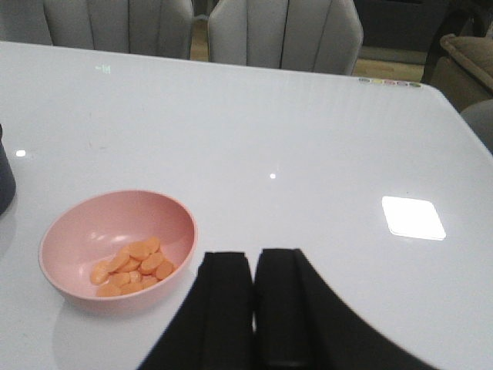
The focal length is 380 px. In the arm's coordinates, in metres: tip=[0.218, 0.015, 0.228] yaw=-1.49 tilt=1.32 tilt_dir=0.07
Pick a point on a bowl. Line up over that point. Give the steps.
Bowl: pixel (116, 250)
Spot straight below the gripper: (254, 280)
Error right in the picture ≈ -0.128 m
Error up in the picture ≈ 0.194 m
Picture right, in the arm's axes = (cos(yaw), sin(yaw)) = (cos(-1.49), sin(-1.49)) = (0.081, -0.997)
Picture up, in the arm's axes = (-sin(yaw), cos(yaw)) = (0.997, 0.081)
Move = error right × picture right + error up × picture up = -0.128 × (0.081, -0.997) + 0.194 × (0.997, 0.081) = (0.183, 0.143) m
New position = tip + move = (0.218, 0.015) + (0.183, 0.143) = (0.401, 0.158) m
Distance to move = √(0.183² + 0.143²) = 0.232 m
Lined up to begin with (within 0.02 m)? 0.232 ≥ 0.02, so no
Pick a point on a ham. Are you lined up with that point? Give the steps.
Ham: pixel (132, 267)
Spot straight below the gripper: (254, 280)
Error right in the picture ≈ -0.107 m
Error up in the picture ≈ 0.173 m
Picture right, in the arm's axes = (cos(yaw), sin(yaw)) = (cos(-1.49), sin(-1.49)) = (0.081, -0.997)
Picture up, in the arm's axes = (-sin(yaw), cos(yaw)) = (0.997, 0.081)
Move = error right × picture right + error up × picture up = -0.107 × (0.081, -0.997) + 0.173 × (0.997, 0.081) = (0.164, 0.121) m
New position = tip + move = (0.218, 0.015) + (0.164, 0.121) = (0.382, 0.136) m
Distance to move = √(0.164² + 0.121²) = 0.204 m
Lined up (within 0.02 m)? 0.204 ≥ 0.02, so no
